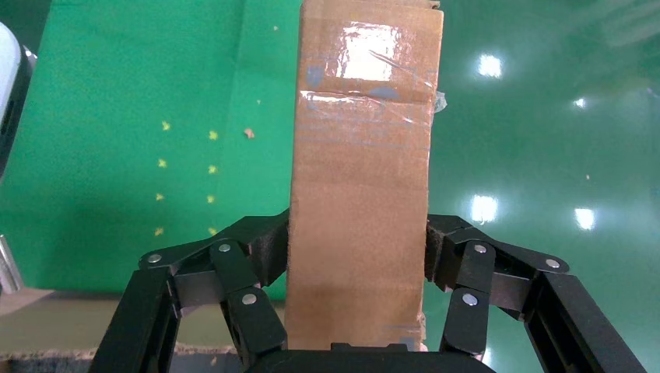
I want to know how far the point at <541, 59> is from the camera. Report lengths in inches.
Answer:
about 29.9 inches
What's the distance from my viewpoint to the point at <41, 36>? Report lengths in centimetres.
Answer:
about 48.5 centimetres
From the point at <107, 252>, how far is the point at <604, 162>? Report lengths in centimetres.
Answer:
about 101.2 centimetres
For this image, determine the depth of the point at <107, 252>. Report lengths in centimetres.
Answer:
about 47.8 centimetres
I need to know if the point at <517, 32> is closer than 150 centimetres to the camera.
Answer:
yes
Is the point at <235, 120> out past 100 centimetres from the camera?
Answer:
no
